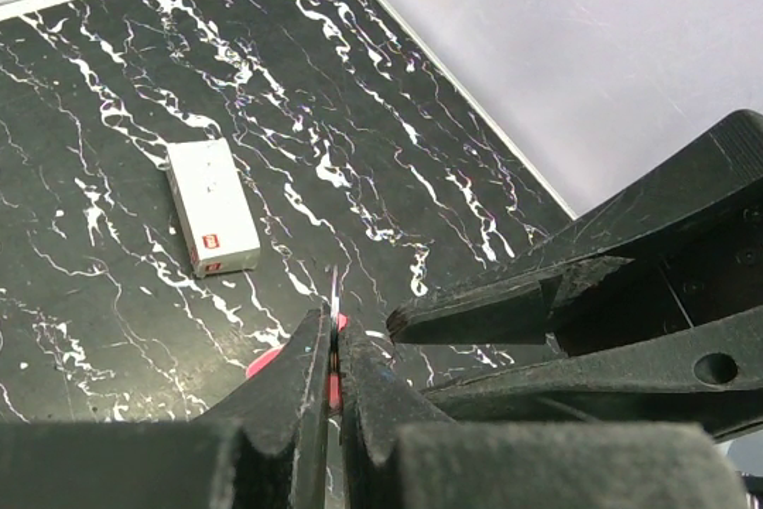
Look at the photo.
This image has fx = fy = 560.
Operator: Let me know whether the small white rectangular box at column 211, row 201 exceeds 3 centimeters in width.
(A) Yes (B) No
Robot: A
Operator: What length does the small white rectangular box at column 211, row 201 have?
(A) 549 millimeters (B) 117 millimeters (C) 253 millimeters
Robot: B
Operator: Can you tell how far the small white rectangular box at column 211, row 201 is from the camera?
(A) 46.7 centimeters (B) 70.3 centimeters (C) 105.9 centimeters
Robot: A
